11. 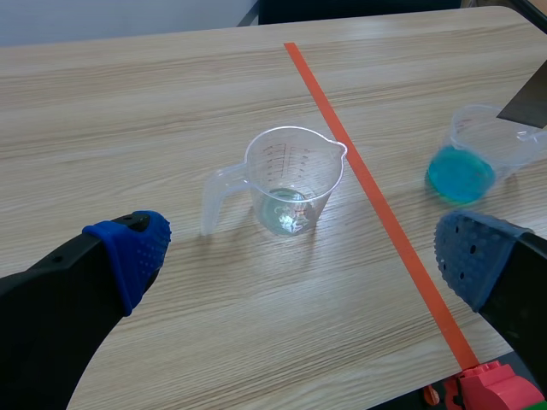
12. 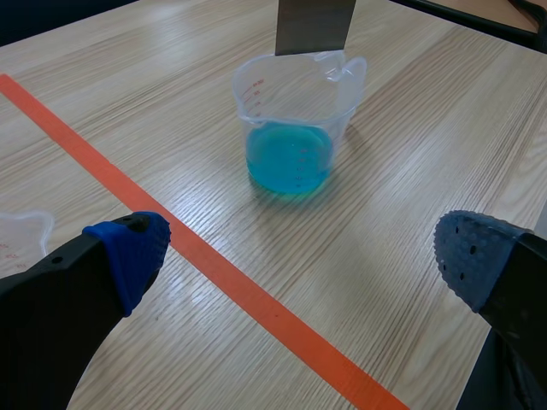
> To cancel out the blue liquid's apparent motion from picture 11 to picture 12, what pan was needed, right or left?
Left
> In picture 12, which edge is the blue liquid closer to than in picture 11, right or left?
Left
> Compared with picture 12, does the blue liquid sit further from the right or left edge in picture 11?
Left
